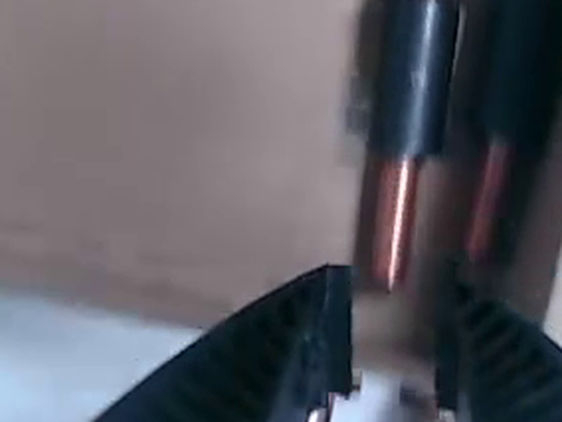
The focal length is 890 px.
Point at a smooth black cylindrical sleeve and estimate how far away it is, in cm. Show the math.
Location: (420, 20)
Edge pixels: (378, 69), (449, 76)
Apparent size = √((449 - 378)² + (76 - 69)²) = 71 px
Real size ≈ 1.6 cm
Distance = focal length · real size / apparent size = 890 · 1.6 / 71 = 20.1 cm
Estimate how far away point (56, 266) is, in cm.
21.2
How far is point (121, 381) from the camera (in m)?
0.214
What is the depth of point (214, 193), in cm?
21.5
